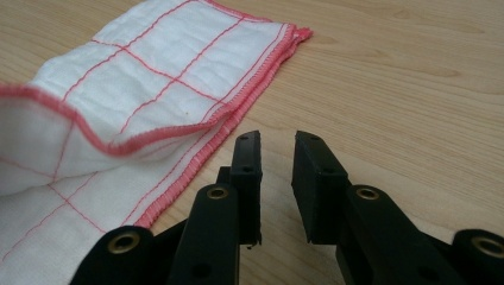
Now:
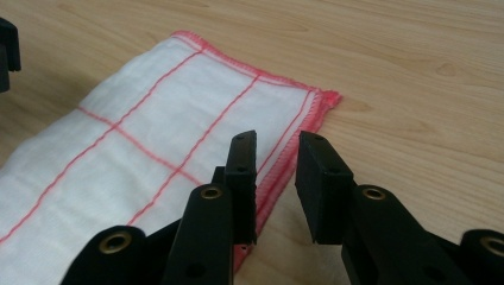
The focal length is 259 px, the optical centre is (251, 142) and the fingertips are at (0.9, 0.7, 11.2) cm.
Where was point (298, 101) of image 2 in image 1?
[275, 31]
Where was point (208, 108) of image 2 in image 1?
[201, 37]
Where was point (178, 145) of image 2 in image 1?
[176, 63]
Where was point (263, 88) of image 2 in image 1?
[247, 25]
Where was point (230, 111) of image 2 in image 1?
[219, 39]
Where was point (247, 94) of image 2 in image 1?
[234, 29]
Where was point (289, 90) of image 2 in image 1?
[268, 25]
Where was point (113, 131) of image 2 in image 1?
[123, 51]
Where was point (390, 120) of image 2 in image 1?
[351, 49]
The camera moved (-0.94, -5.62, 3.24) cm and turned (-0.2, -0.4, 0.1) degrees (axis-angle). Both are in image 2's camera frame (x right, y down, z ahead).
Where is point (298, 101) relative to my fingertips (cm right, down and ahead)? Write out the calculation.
Same point in image 1: (275, 31)
Lens distortion: small
Without the rotation = (275, 31) rotated by (0.2, 0.4, -0.1) degrees = (277, 30)
Disparity in y = 30 - 101 = -71 px
Pixels from centre = 30 - 142 = -112 px
Depth = (focal length * move down - pixels from centre * move ahead) / disparity = (259 * (-5.62) - (-112) * 3.24) / (-71) = (-1455.58 - (-362.88)) / (-71) = -1092.7 / (-71) = 15.4 cm
Right of the camera = (x - centre x) * depth / focal length = (298 - 251) * 15.4 / 259 = 2.8 cm
Down from the camera = (y - centre y) * depth / focal length = (101 - 142) * 15.4 / 259 = -2.4 cm
Offset = (right, down, depth) - fingertips = (2.8, -2.4, 15.4) - (0.9, 0.7, 11.2) = (1.9, -3.1, 4.2) cm
Between the fingers? no
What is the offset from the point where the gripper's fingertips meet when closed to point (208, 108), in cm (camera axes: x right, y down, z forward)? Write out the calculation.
Same point in image 1: (201, 37)
Lens distortion: small
Without the rotation = (201, 37) rotated by (0.2, 0.4, -0.1) degrees = (203, 36)
Disparity in y = 36 - 108 = -72 px
Pixels from centre = 36 - 142 = -106 px
Depth = (focal length * move down - pixels from centre * move ahead) / disparity = (259 * (-5.62) - (-106) * 3.24) / (-72) = (-1455.58 - (-343.44)) / (-72) = -1112.14 / (-72) = 15.4 cm
Right of the camera = (x - centre x) * depth / focal length = (208 - 251) * 15.4 / 259 = -2.6 cm
Down from the camera = (y - centre y) * depth / focal length = (108 - 142) * 15.4 / 259 = -2.0 cm
Offset = (right, down, depth) - fingertips = (-2.6, -2.0, 15.4) - (0.9, 0.7, 11.2) = (-3.5, -2.7, 4.2) cm
Between the fingers? no
